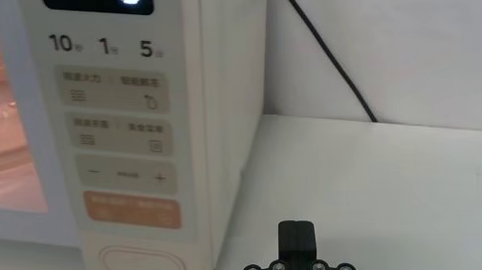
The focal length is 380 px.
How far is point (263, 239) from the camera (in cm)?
32.4
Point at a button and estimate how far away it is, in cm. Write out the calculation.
Location: (139, 263)
Edges: (100, 259), (185, 269)
Span in pixels = √((185 - 100)² + (269 - 259)²) = 86 px
Real span ≈ 5.7 cm
Distance from the camera = focal length · real span / span in pixels = 380 · 5.7 / 86 = 25.2 cm
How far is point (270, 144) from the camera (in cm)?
46.2
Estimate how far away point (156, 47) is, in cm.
17.7
